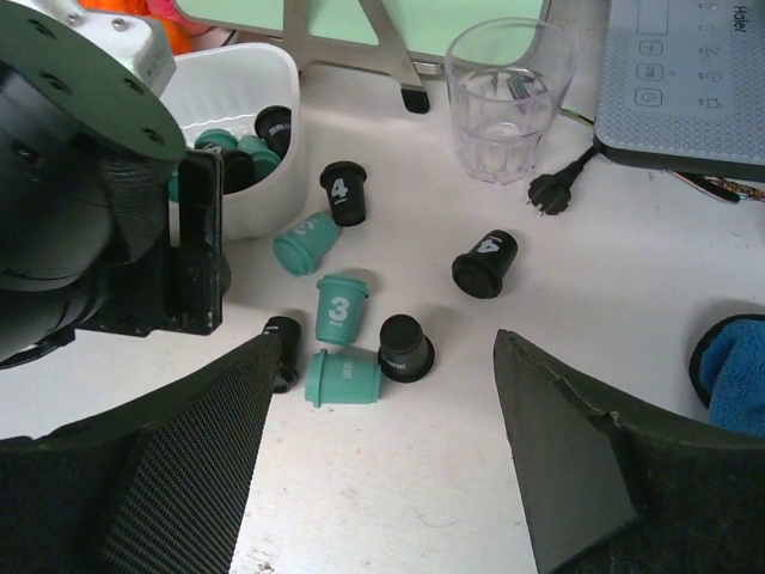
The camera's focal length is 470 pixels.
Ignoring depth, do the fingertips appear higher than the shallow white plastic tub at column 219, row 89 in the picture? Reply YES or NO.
NO
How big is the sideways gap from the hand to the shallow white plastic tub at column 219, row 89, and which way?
5.4 inches left
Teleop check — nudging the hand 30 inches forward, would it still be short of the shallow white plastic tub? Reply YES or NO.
NO
